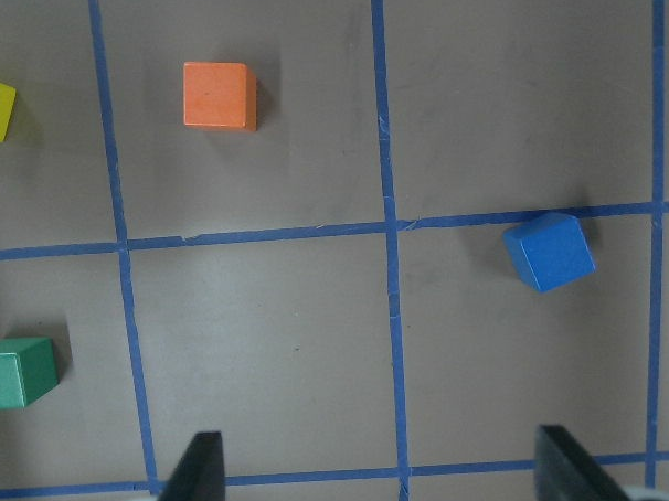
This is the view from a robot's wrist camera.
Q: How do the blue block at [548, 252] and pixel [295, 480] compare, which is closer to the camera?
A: The blue block at [548, 252].
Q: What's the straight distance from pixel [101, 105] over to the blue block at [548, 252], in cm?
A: Around 40.3cm.
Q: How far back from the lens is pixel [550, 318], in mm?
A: Depth: 468mm.
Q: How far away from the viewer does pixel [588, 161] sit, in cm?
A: About 44.7cm from the camera.
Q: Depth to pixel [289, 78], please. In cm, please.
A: 44.6cm or so.
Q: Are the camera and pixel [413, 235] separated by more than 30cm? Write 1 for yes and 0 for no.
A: 1
